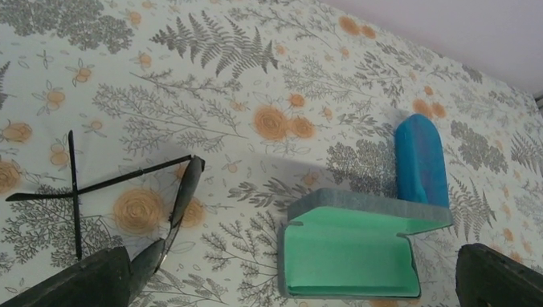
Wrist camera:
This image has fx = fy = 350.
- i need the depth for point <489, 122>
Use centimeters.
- 61.4 centimeters.
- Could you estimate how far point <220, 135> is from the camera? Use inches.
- 14.5 inches.
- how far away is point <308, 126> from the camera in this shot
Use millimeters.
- 425 millimeters.
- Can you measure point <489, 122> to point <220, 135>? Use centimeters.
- 51.5 centimeters.
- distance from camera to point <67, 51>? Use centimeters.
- 33.7 centimeters.
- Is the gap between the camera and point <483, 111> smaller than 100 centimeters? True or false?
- True.
